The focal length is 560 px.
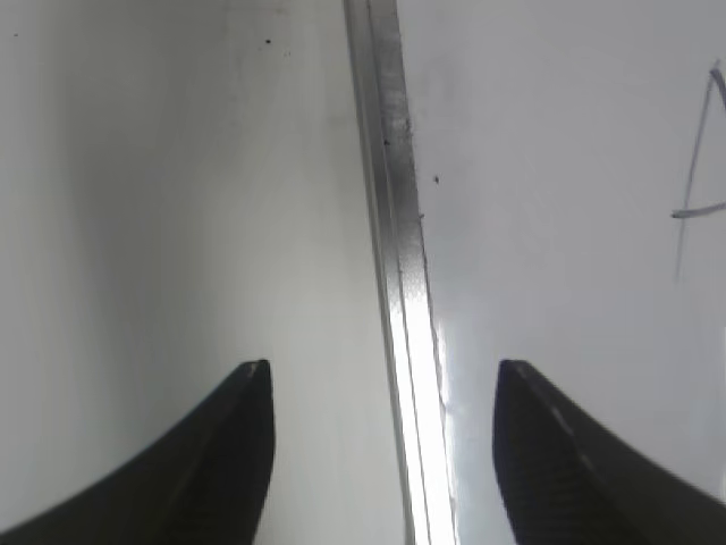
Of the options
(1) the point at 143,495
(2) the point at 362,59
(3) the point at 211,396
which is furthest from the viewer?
(2) the point at 362,59

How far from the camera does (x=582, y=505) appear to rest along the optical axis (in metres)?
0.073

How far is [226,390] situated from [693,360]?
204 millimetres

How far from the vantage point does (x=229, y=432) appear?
89 millimetres

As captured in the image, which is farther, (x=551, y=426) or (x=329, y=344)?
(x=329, y=344)

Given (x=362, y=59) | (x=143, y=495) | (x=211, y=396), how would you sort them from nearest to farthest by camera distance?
(x=143, y=495)
(x=211, y=396)
(x=362, y=59)

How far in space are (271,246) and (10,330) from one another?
10.5 centimetres

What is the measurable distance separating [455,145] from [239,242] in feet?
0.299

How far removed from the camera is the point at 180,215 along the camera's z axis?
0.215 meters

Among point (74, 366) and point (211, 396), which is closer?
point (211, 396)

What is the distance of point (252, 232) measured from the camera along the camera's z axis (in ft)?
0.712

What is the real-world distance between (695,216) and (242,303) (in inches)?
7.15

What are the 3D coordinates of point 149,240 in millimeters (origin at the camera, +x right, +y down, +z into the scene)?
(-82, -5, 216)

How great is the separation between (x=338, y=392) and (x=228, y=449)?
14.0 centimetres

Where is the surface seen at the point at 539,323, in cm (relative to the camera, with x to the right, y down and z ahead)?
(7.0, 2.8, 22.4)

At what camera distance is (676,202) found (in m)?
0.220

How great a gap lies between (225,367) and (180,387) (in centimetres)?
1.9

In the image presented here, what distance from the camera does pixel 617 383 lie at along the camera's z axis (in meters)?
0.228

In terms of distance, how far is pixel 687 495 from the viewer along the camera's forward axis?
0.232 ft

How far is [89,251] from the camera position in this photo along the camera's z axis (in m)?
0.215

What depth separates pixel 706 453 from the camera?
0.767ft

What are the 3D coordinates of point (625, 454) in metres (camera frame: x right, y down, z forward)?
(0.038, 0.029, 0.081)
